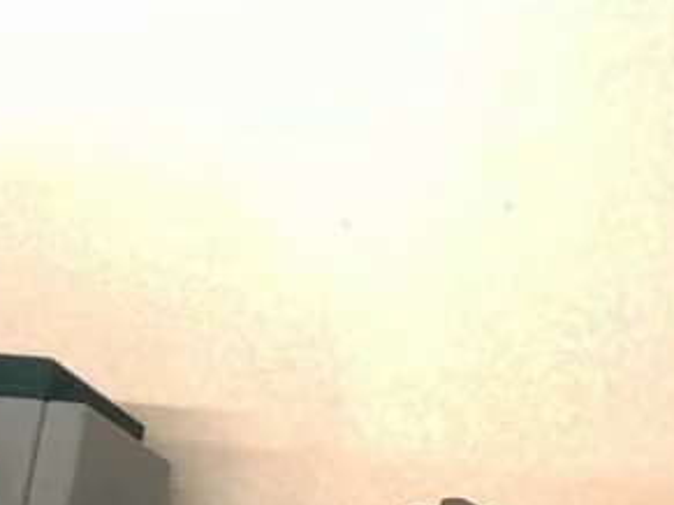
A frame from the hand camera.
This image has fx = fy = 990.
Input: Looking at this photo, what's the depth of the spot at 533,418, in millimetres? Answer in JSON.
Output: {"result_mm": 301}
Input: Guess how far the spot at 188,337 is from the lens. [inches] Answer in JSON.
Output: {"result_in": 12.7}
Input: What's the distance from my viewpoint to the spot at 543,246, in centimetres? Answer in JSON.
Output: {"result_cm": 32.3}
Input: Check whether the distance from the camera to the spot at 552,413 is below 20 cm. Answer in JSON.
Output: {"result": false}
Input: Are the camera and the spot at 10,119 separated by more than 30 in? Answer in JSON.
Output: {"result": false}
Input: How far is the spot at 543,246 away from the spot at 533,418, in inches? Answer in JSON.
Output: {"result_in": 2.3}
